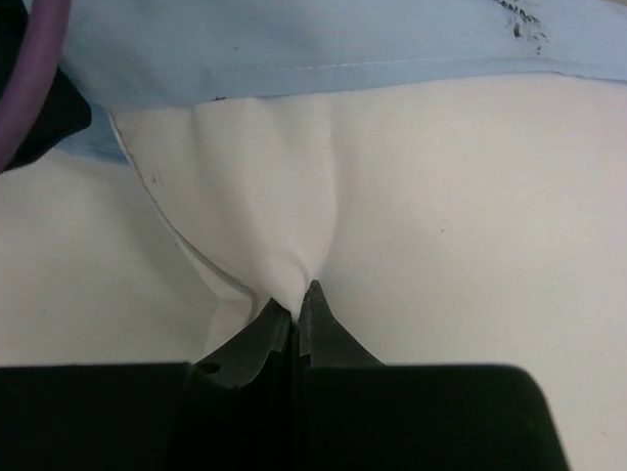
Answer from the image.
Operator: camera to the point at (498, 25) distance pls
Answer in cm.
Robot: 29.7
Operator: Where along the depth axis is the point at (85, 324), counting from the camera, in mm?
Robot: 262
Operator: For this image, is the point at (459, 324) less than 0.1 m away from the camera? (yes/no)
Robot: no
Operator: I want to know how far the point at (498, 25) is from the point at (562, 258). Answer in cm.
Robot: 18.9
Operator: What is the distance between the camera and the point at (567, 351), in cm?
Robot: 31.9
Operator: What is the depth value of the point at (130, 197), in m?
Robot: 0.283
